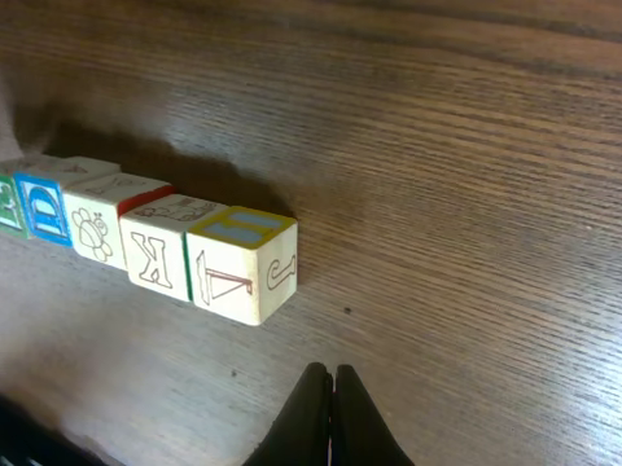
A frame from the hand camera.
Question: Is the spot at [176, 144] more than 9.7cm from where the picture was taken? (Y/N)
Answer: Y

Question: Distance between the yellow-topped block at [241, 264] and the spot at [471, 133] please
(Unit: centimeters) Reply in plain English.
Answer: Around 8.2cm.

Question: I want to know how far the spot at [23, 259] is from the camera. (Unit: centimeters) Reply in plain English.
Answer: 26.6cm from the camera.

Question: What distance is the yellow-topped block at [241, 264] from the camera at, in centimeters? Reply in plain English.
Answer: Around 13.9cm.

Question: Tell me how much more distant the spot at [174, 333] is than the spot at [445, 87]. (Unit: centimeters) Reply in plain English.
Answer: The spot at [174, 333] sits 10.2cm further back.

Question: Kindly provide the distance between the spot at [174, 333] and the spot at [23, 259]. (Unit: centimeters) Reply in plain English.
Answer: Roughly 12.1cm in a straight line.

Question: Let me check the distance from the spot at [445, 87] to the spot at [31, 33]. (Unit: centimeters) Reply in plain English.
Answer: It's about 18.5cm.

